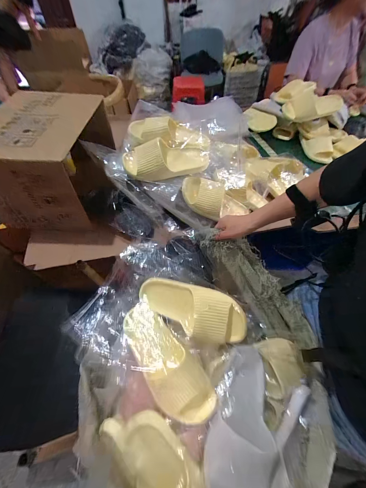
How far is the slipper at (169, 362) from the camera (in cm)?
38.8
